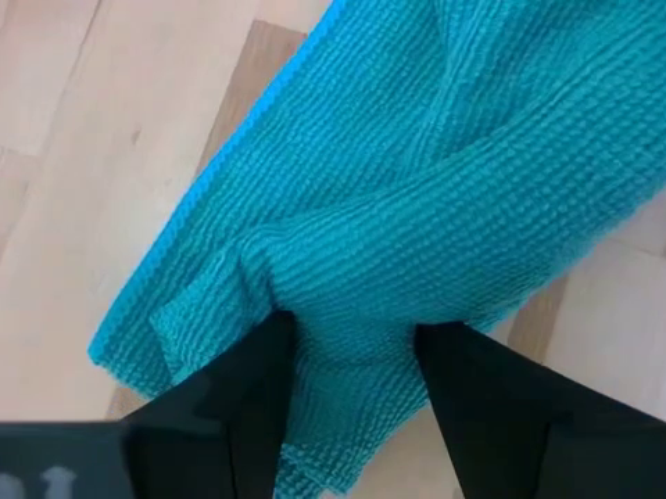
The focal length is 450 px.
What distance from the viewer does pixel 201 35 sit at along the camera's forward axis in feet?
0.33

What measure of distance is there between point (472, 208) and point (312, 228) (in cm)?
3.1

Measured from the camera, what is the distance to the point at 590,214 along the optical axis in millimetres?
86

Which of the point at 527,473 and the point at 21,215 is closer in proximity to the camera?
the point at 527,473

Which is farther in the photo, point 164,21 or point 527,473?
point 164,21

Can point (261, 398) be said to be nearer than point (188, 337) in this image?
Yes

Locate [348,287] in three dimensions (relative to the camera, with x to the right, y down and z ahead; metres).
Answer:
(0.003, 0.008, 0.090)

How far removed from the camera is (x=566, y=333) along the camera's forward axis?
3.74 inches

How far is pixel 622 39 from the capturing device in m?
0.09

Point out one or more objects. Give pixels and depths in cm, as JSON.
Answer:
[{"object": "teal towel", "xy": [343, 297], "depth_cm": 9.1}]

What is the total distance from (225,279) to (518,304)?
6.1 centimetres

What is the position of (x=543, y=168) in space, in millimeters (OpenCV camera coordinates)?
(39, -15, 85)

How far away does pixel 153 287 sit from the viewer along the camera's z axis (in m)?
0.10

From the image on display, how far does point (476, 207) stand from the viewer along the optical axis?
8.6 cm

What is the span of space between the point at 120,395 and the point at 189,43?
8.1 cm

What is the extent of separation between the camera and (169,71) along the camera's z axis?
3.90 inches

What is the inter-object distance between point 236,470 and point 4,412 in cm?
7.6

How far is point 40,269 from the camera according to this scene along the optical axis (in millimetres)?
100
